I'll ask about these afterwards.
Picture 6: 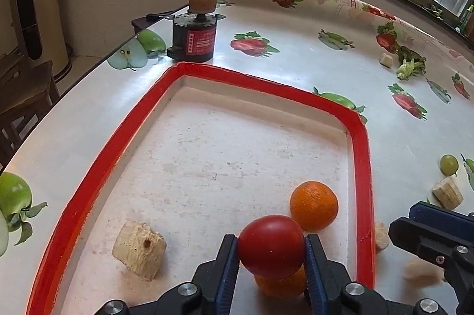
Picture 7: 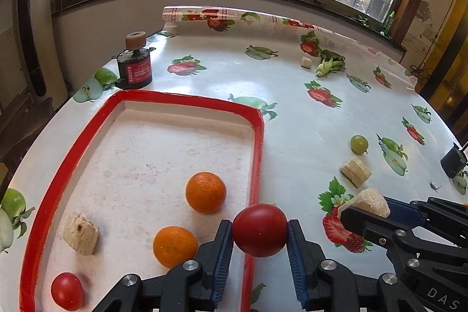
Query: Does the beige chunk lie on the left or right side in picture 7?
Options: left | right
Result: right
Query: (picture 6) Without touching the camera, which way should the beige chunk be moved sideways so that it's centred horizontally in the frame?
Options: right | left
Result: right
